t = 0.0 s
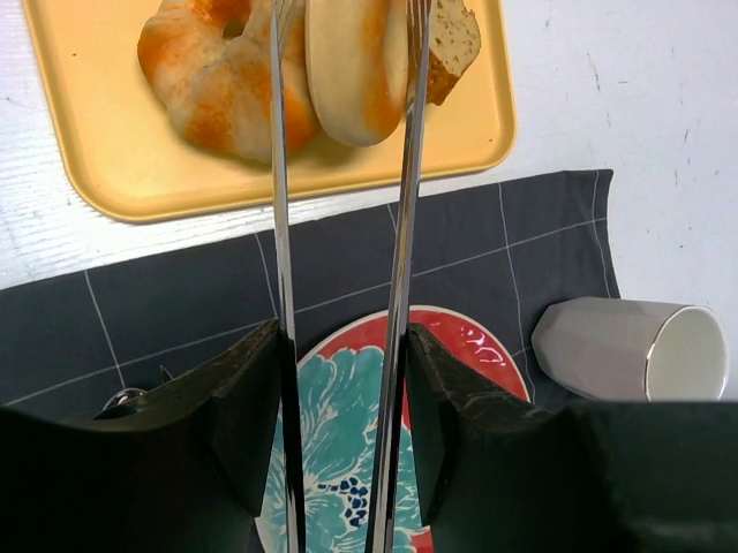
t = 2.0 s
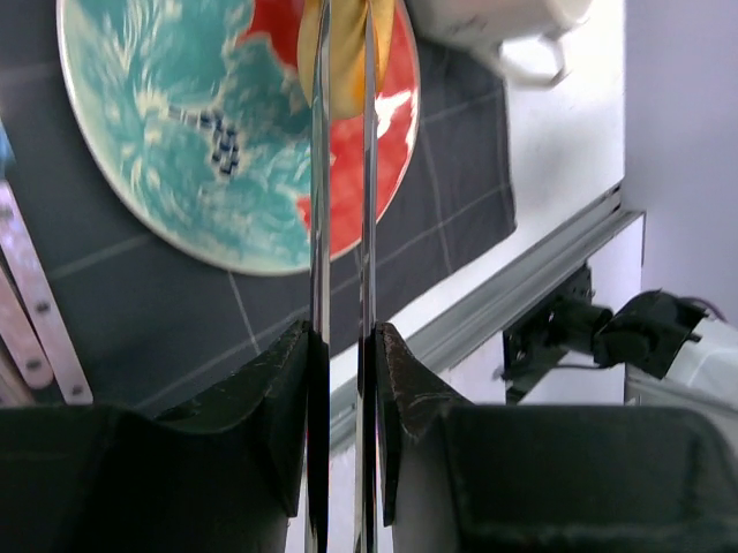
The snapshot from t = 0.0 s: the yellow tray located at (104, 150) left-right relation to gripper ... left
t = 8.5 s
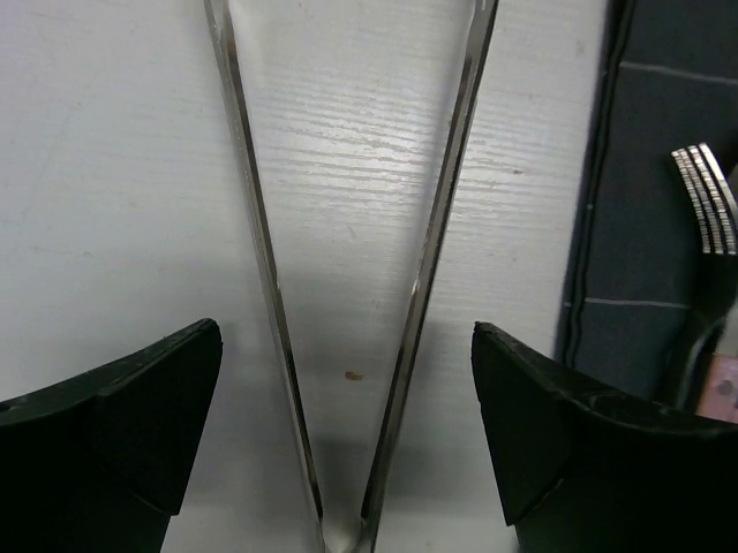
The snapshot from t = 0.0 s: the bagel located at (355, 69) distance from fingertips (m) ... 0.132
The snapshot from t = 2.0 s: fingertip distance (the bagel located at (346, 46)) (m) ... 0.134
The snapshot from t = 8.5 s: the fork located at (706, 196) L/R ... right
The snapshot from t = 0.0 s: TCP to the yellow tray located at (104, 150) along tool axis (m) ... 0.137
